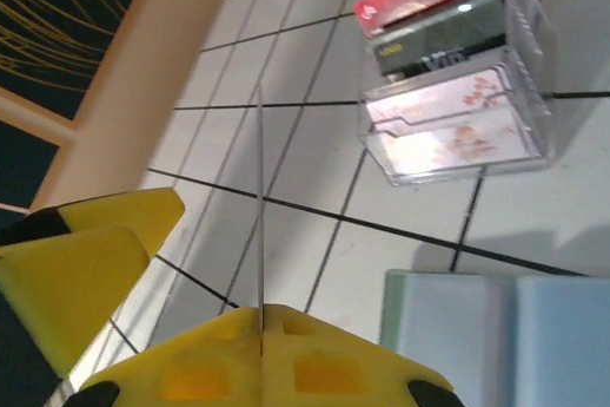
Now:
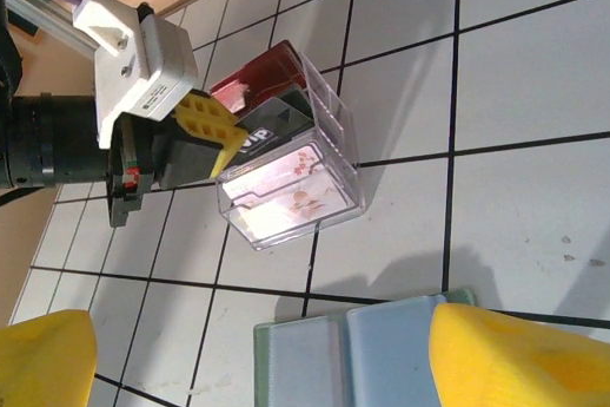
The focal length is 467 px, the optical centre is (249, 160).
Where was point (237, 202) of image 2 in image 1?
[380, 126]
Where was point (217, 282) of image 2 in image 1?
[343, 213]
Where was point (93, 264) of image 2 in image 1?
[208, 175]
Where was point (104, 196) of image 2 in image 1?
[224, 106]
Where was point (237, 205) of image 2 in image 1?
[379, 131]
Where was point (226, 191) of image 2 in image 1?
[370, 112]
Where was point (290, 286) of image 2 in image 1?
[436, 232]
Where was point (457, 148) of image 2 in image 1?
out of view
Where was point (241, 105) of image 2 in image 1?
[407, 6]
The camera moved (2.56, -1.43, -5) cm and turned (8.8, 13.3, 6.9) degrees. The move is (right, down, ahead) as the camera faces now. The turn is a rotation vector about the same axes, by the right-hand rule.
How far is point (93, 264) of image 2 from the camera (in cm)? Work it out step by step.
Match in image 1: (208, 175)
Lens distortion: small
With the camera's turn undone = (208, 175) rotated by (-8.8, -13.3, -6.9) degrees = (99, 262)
Shift in x = 99 − 93 = 6 px, too small to triangulate
Estimated depth ≈ 56.1 cm
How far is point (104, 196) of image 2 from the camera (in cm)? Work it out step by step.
Match in image 1: (224, 106)
Lens distortion: small
With the camera's turn undone = (224, 106) rotated by (-8.8, -13.3, -6.9) degrees = (110, 188)
Shift in y = 188 − 196 = -8 px, too small to triangulate
Estimated depth ≈ 61.5 cm
